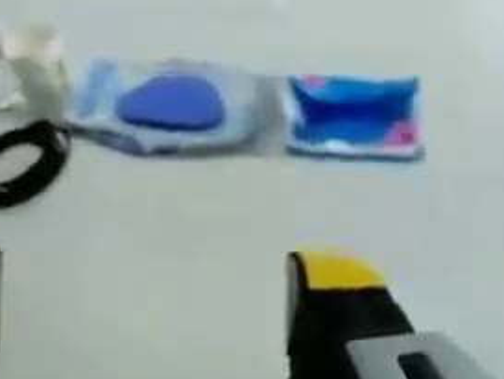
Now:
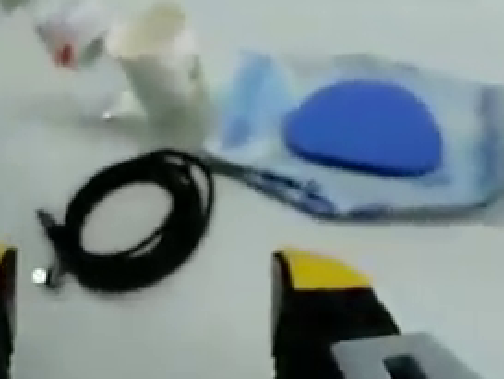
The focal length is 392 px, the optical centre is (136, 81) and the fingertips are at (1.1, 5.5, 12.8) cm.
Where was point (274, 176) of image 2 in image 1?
[106, 132]
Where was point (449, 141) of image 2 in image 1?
[228, 108]
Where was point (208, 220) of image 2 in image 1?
[65, 161]
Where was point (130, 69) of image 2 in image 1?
[15, 66]
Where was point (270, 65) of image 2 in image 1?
[113, 67]
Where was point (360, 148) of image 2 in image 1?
[167, 115]
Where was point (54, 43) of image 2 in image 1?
out of view
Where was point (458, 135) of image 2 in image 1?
[235, 104]
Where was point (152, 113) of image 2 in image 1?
[32, 98]
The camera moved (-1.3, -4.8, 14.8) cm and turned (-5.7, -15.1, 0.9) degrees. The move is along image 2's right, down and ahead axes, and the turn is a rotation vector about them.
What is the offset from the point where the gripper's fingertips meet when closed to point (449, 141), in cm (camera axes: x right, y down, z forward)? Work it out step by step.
Same point in image 1: (228, 108)
Lens distortion: too large to triangulate
Depth ≈ 18.7 cm
Right of the camera ≈ 19.7 cm
Down from the camera ≈ 3.8 cm
Offset = (right, down, depth) - fingertips = (19.7, 3.8, 18.7) - (1.1, 5.5, 12.8) = (18.6, -1.7, 5.9) cm
Between the fingers? no
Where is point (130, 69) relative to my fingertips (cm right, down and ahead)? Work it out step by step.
Same point in image 1: (15, 66)
Lens distortion: small
Corrected for the turn = (15, 66) rotated by (5.7, 15.1, -0.9) degrees = (121, 29)
Shift in y = 29 - 69 = -40 px
Pixels from centre = 29 - 81 = -52 px
Depth = (focal length × move down - pixels from centre × move ahead) / shift = (392 × (-4.8) - (-52) × 14.8) / (-40) = (-1881.6 - (-769.6)) / (-40) = -1112 / (-40) = 27.8 cm
Right of the camera = (x - centre x) × depth / focal length = (130 - 136) × 27.8 / 392 = -0.4 cm
Down from the camera = (y - centre y) × depth / focal length = (69 - 81) × 27.8 / 392 = -0.9 cm
Offset = (right, down, depth) - fingertips = (-0.4, -0.9, 27.8) - (1.1, 5.5, 12.8) = (-1.5, -6.4, 15.0) cm
Between the fingers? no
